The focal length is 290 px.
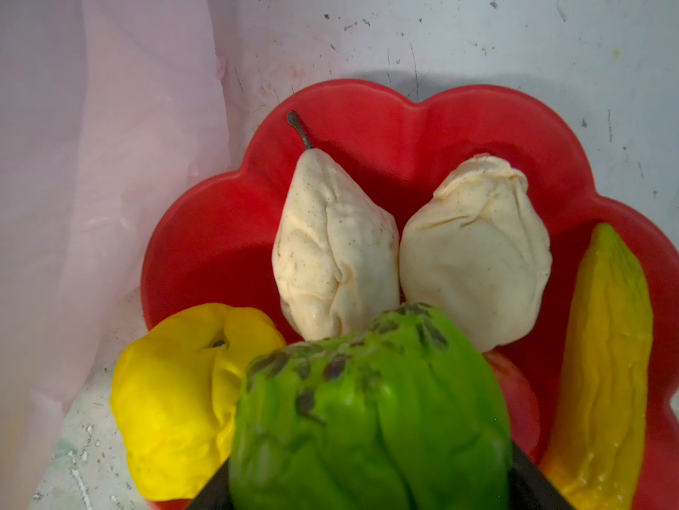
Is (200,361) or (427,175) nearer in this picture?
(200,361)

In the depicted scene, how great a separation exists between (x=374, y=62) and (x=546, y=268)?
0.523 feet

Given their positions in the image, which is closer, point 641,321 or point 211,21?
point 641,321

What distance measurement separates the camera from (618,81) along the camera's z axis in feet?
0.54

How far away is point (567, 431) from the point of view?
106mm

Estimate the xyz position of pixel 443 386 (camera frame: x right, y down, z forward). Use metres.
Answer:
(0.023, 0.027, 0.060)

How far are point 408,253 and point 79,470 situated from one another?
259mm

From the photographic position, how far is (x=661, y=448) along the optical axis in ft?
0.35

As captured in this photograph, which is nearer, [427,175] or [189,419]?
[189,419]

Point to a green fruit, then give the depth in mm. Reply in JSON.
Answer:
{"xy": [370, 410], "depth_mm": 56}

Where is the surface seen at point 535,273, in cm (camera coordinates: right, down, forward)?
(8.0, 0.7, 10.9)

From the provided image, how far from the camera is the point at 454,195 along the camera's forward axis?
4.64 inches

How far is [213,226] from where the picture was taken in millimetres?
154

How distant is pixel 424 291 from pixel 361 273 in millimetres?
28

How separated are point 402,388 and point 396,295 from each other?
0.07 meters

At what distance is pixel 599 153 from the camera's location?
162 mm

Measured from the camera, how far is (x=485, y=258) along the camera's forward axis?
0.361 ft

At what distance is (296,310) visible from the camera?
126mm
